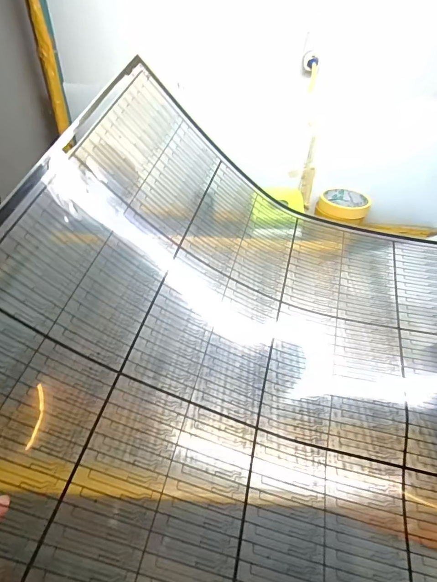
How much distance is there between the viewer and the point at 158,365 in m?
0.293

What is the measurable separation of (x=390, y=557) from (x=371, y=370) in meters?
0.140

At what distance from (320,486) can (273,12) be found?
33.09 inches

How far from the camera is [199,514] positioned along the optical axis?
9.68 inches

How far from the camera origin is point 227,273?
37.2 centimetres

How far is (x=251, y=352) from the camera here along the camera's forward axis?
33.8cm

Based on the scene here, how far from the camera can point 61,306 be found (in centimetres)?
26.7

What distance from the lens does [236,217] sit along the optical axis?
1.352 ft

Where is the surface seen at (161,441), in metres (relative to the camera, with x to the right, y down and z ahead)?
(-0.042, 0.112, 0.266)

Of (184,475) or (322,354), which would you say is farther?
(322,354)

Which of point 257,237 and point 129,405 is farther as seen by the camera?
point 257,237

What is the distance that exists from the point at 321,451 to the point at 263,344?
106 millimetres

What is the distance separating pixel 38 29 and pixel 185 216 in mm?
502

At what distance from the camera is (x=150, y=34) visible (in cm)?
77.7

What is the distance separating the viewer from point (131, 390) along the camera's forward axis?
27.7cm

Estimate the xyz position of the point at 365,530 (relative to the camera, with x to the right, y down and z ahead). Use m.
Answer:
(0.109, 0.177, 0.264)

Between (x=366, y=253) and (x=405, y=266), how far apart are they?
47 millimetres

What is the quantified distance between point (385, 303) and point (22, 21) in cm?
78.3

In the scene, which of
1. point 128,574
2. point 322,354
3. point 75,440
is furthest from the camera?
point 322,354

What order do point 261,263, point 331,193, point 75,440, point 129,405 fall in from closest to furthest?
point 75,440
point 129,405
point 261,263
point 331,193

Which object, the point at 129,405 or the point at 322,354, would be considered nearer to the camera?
the point at 129,405

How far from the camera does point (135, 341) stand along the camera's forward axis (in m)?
0.294

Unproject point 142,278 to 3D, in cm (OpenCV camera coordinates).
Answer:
(-6.8, -1.1, 31.7)
